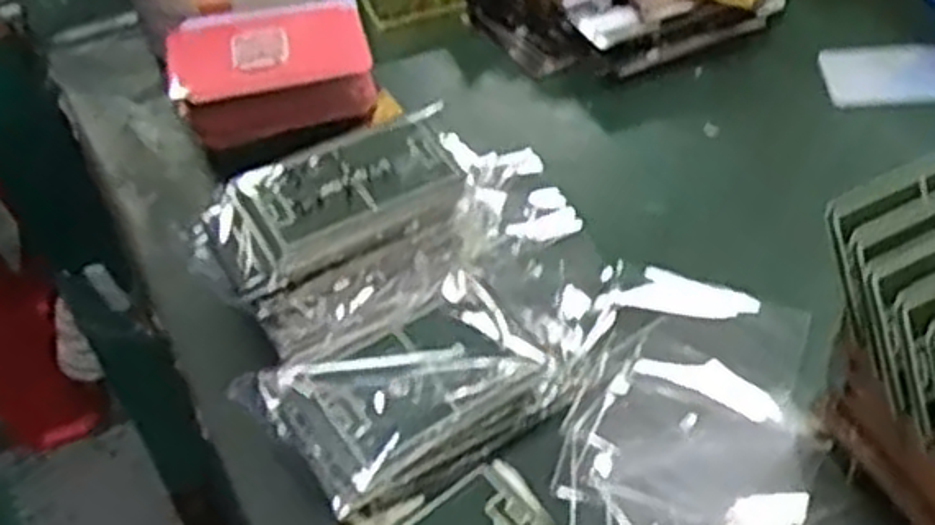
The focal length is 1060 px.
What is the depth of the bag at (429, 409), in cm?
41.9
